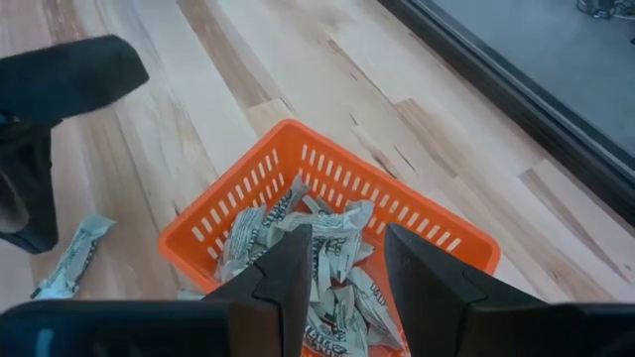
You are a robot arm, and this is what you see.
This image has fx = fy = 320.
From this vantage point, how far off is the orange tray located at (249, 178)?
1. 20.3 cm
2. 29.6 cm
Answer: 1.
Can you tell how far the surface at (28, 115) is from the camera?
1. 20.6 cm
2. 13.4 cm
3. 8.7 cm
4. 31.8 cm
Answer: 2.
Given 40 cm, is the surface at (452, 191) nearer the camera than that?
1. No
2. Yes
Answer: 2.
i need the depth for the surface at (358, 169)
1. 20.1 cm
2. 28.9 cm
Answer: 1.
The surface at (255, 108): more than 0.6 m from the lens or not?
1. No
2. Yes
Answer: 1.
